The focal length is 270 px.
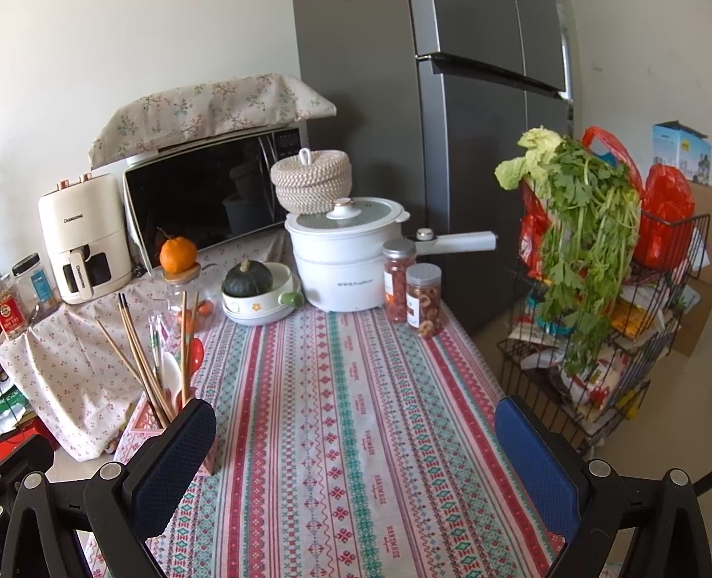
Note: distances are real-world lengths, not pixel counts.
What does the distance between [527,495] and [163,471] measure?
370mm

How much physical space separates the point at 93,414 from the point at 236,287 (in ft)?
1.790

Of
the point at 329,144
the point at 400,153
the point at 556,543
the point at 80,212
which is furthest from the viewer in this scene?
the point at 329,144

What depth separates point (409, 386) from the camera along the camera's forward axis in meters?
0.482

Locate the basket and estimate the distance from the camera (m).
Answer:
(149,419), 0.341 m

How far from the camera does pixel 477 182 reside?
2.549 ft

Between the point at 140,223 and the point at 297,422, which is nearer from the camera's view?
the point at 297,422

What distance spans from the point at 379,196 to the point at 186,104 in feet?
1.913

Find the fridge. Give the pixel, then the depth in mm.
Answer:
[445, 133], 651 mm

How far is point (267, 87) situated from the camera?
655 mm

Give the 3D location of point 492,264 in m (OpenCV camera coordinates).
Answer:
(0.419, -0.107, 0.959)

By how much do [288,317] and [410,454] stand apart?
397 millimetres

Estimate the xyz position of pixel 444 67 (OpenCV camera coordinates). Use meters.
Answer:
(0.197, -0.522, 0.589)

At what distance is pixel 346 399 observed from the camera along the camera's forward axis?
1.549ft

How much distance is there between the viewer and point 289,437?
41.6 centimetres

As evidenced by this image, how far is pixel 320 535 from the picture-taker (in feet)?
0.942

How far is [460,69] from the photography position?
61.5 centimetres

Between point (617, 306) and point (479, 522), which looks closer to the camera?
point (479, 522)

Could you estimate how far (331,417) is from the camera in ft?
1.454
